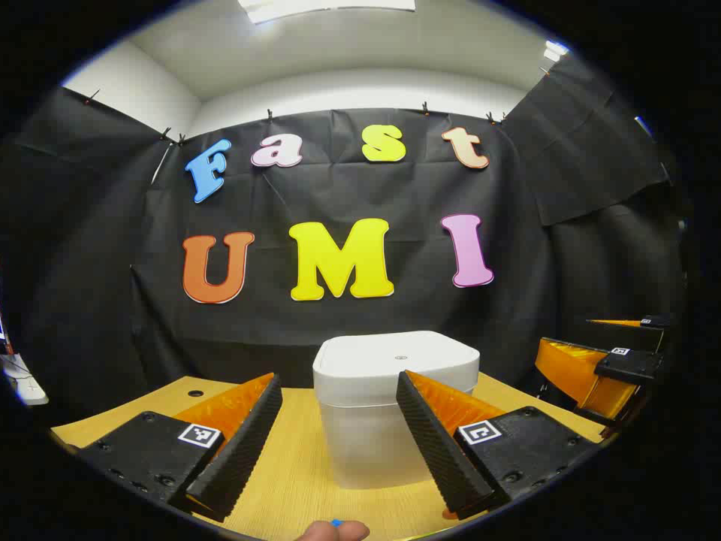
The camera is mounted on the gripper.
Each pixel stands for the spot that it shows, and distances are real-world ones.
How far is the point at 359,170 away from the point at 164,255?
Roughly 907 millimeters.
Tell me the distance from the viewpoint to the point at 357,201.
894 millimeters, roughly.
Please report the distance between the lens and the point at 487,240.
Somewhere near 830 millimeters.
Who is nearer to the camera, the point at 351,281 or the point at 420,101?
It's the point at 351,281.
